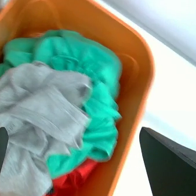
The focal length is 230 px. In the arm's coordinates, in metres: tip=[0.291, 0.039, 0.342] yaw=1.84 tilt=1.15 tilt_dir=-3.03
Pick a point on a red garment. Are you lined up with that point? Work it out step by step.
Red garment: pixel (62, 192)
Spot straight below the gripper: (33, 146)
Error right in the picture ≈ 0.071 m
Error up in the picture ≈ -0.074 m
Picture right, in the arm's axes = (cos(yaw), sin(yaw)) = (cos(1.84), sin(1.84)) = (-0.266, 0.964)
Picture up, in the arm's axes = (-sin(yaw), cos(yaw)) = (-0.964, -0.266)
Move = error right × picture right + error up × picture up = 0.071 × (-0.266, 0.964) + (-0.074) × (-0.964, -0.266) = (0.052, 0.088) m
Goal = tip + move = (0.291, 0.039) + (0.052, 0.088) = (0.343, 0.127) m
Length of the move = √(0.052² + 0.088²) = 0.102 m
Lined up (within 0.02 m)? 0.102 ≥ 0.02, so no
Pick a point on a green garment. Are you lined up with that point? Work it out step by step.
Green garment: pixel (79, 61)
Spot straight below the gripper: (33, 146)
Error right in the picture ≈ 0.074 m
Error up in the picture ≈ 0.144 m
Picture right, in the arm's axes = (cos(yaw), sin(yaw)) = (cos(1.84), sin(1.84)) = (-0.266, 0.964)
Picture up, in the arm's axes = (-sin(yaw), cos(yaw)) = (-0.964, -0.266)
Move = error right × picture right + error up × picture up = 0.074 × (-0.266, 0.964) + 0.144 × (-0.964, -0.266) = (-0.159, 0.033) m
Goal = tip + move = (0.291, 0.039) + (-0.159, 0.033) = (0.132, 0.072) m
Length of the move = √((-0.159)² + 0.033²) = 0.162 m
Lined up (within 0.02 m)? 0.162 ≥ 0.02, so no
